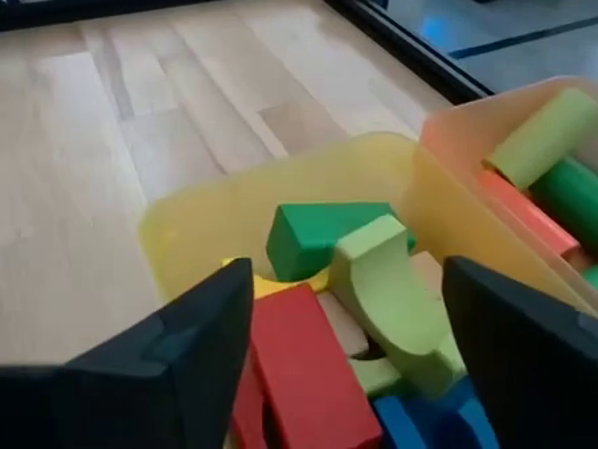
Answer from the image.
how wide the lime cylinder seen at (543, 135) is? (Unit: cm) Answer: 2.8 cm
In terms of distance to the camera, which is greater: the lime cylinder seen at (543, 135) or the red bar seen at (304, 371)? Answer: The lime cylinder
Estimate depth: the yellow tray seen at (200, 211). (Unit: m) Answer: 0.172 m
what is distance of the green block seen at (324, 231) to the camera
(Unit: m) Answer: 0.183 m
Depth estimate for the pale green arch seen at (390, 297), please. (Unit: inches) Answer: 6.5 in
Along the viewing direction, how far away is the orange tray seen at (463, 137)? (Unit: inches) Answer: 9.2 in
